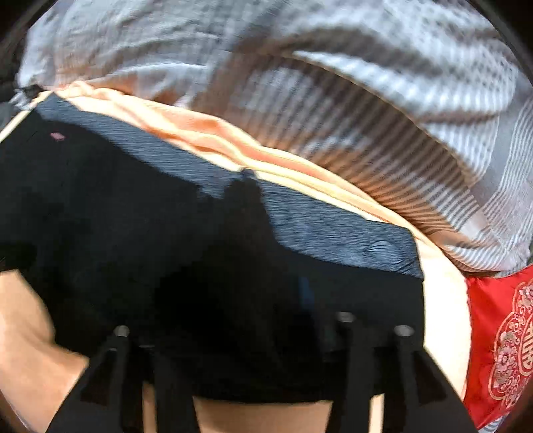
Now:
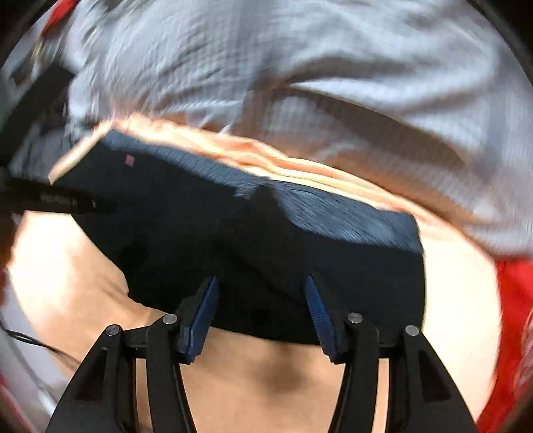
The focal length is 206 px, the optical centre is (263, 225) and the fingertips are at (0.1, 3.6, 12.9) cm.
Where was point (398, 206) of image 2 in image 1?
[391, 220]
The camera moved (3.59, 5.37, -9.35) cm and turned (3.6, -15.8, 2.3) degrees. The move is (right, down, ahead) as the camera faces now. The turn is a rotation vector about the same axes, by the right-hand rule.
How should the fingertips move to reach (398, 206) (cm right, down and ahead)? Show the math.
Match in image 1: (391, 220)
Lens distortion: too large to triangulate
Depth: about 23.1 cm
Right of the camera: about 18.0 cm
Down from the camera: about -2.5 cm
Offset = (right, down, depth) - fingertips = (18.0, -2.5, 23.1) - (0.1, 3.6, 12.9) = (17.9, -6.1, 10.2) cm
Between the fingers? no
